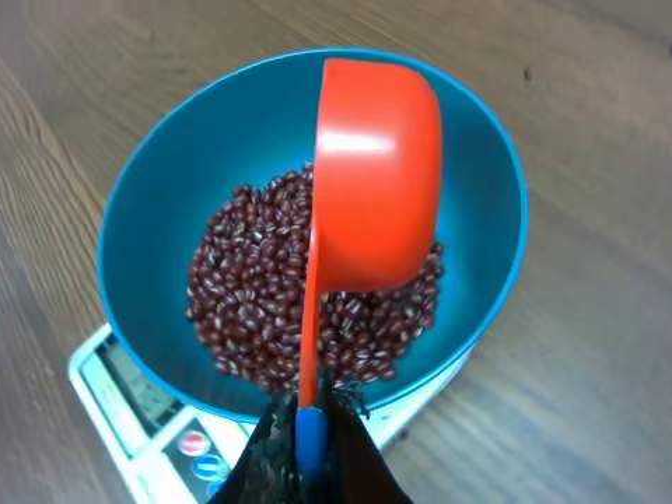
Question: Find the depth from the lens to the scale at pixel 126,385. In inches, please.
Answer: Depth: 9.5 inches.

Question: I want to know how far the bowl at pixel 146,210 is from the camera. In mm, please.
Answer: Maybe 207 millimeters.

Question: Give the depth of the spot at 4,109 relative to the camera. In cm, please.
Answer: Approximately 39.5 centimeters.

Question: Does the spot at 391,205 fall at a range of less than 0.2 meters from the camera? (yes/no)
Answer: Yes

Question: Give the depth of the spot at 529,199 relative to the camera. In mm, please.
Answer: About 278 millimeters.

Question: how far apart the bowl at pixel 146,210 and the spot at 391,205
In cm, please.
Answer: Estimated: 14.6 centimeters.

